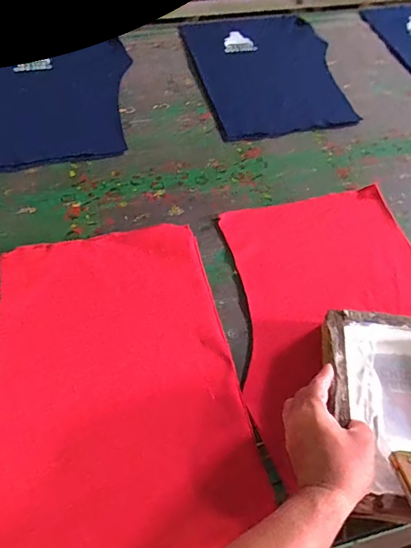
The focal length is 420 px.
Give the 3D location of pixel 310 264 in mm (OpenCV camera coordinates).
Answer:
(177, -16, 701)

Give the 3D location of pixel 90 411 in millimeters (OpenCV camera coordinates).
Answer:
(-154, 183, 559)

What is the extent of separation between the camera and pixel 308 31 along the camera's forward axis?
111.2 centimetres

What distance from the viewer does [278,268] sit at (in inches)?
27.14

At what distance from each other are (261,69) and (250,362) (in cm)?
75.6

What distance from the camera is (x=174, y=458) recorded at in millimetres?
536

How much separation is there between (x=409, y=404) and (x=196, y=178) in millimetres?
515

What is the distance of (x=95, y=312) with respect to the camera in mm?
626

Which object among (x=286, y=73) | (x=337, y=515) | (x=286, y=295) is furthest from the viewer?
(x=286, y=73)

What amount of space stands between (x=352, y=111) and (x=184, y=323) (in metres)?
0.641

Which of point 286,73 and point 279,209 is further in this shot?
point 286,73

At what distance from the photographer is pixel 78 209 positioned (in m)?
0.735

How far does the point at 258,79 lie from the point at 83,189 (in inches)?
20.49

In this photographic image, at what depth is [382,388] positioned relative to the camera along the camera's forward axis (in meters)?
0.569

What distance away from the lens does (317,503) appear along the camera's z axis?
15.56 inches

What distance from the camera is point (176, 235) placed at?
2.282 feet

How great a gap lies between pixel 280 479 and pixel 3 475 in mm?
331

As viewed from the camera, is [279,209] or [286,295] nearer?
[286,295]

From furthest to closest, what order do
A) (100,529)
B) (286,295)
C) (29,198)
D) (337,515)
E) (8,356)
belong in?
(29,198) > (286,295) > (8,356) > (100,529) > (337,515)

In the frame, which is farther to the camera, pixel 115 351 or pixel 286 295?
pixel 286 295

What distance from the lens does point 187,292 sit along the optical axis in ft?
2.120

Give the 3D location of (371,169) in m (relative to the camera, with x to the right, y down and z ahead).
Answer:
(0.327, -0.205, 0.824)

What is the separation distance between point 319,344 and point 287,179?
360mm
